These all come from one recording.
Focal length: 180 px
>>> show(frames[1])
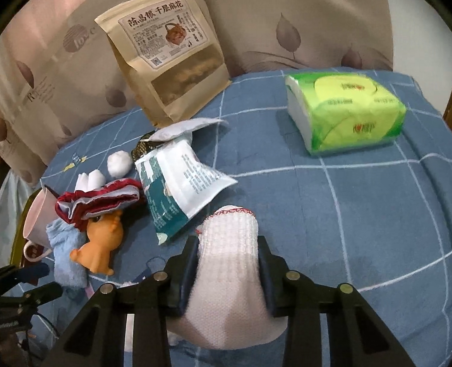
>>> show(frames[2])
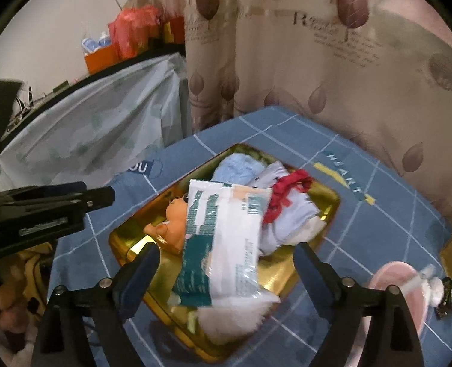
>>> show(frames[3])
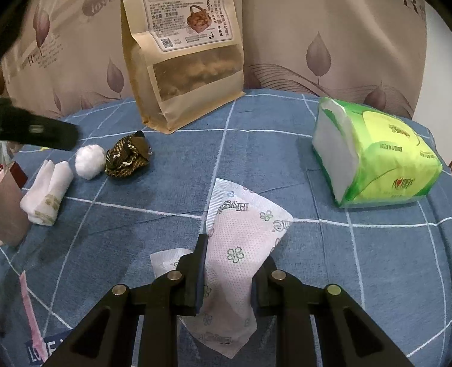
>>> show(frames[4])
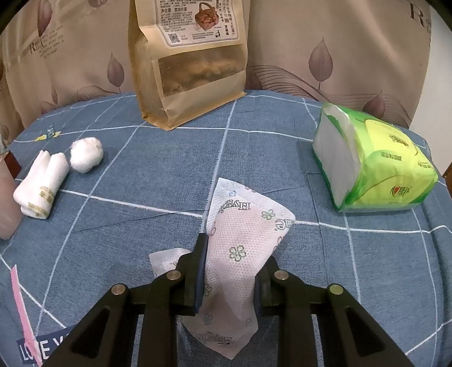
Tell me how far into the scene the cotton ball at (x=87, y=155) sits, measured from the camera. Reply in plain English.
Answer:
The cotton ball at (x=87, y=155) lies at roughly 15.9 centimetres from the camera.
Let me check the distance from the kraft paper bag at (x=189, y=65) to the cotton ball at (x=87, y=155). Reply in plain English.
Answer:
The kraft paper bag at (x=189, y=65) and the cotton ball at (x=87, y=155) are 16.0 centimetres apart.
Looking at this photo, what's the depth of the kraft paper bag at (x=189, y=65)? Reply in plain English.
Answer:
The camera sees the kraft paper bag at (x=189, y=65) at a depth of 19.3 centimetres.
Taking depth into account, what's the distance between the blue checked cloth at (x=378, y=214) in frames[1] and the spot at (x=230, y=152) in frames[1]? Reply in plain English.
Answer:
The vector from the blue checked cloth at (x=378, y=214) in frames[1] to the spot at (x=230, y=152) in frames[1] has a length of 18.1 centimetres.
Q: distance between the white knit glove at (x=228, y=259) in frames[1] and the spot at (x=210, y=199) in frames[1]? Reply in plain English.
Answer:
The distance separating the white knit glove at (x=228, y=259) in frames[1] and the spot at (x=210, y=199) in frames[1] is roughly 8.0 centimetres.
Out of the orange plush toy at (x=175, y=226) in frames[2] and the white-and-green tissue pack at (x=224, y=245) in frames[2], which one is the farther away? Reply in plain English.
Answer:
Of the pair the orange plush toy at (x=175, y=226) in frames[2] and the white-and-green tissue pack at (x=224, y=245) in frames[2], the one farther out is the orange plush toy.
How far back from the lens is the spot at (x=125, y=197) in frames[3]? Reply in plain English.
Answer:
The camera sees the spot at (x=125, y=197) in frames[3] at a depth of 16.1 centimetres.
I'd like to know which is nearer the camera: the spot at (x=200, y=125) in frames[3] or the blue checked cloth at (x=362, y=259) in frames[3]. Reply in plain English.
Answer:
Looking at the spot at (x=200, y=125) in frames[3] and the blue checked cloth at (x=362, y=259) in frames[3], what sits nearer the lens is the blue checked cloth at (x=362, y=259) in frames[3].
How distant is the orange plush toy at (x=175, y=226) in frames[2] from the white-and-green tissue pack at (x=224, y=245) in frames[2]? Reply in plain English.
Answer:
The Euclidean distance from the white-and-green tissue pack at (x=224, y=245) in frames[2] to the orange plush toy at (x=175, y=226) in frames[2] measures 6.9 centimetres.
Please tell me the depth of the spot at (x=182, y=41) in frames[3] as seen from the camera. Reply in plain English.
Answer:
The spot at (x=182, y=41) in frames[3] appears at a camera distance of 17.6 centimetres.
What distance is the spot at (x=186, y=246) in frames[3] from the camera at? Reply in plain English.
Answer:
From the look of it, the spot at (x=186, y=246) in frames[3] is 12.6 centimetres from the camera.
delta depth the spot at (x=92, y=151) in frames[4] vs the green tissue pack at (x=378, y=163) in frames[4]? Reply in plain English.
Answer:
Along the optical axis, the spot at (x=92, y=151) in frames[4] lies beyond the green tissue pack at (x=378, y=163) in frames[4] by 6.2 centimetres.
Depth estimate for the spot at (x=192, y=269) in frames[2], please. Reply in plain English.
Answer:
From the look of it, the spot at (x=192, y=269) in frames[2] is 13.7 centimetres from the camera.
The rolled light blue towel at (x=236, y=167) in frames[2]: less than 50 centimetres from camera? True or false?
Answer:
true
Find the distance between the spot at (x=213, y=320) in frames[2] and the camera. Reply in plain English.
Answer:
The distance from the camera to the spot at (x=213, y=320) in frames[2] is 11.7 centimetres.
